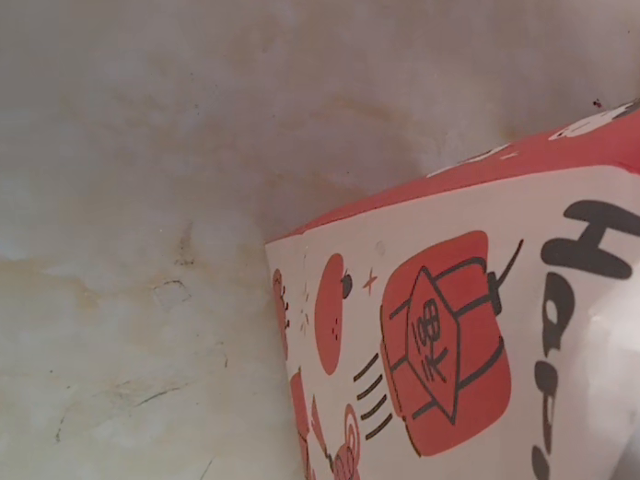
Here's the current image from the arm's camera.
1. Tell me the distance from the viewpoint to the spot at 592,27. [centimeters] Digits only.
43.3
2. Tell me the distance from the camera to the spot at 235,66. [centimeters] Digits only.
35.7
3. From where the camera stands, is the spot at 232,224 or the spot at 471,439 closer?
spot at 471,439
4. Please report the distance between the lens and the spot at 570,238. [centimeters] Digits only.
9.5
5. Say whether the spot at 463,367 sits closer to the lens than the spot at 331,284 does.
yes
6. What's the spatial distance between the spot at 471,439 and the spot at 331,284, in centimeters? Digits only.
11.0
